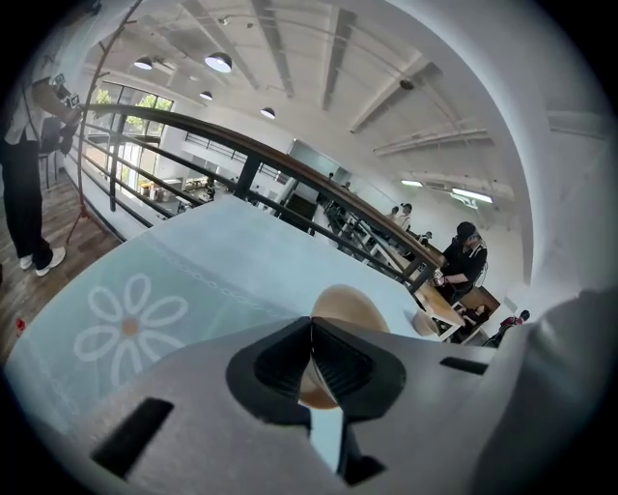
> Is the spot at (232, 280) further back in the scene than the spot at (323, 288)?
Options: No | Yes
No
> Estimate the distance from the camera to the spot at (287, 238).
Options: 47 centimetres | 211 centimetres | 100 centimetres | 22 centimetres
47 centimetres
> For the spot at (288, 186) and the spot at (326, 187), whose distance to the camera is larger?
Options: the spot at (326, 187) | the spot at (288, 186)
the spot at (288, 186)
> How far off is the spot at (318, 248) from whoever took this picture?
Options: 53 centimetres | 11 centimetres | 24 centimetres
53 centimetres
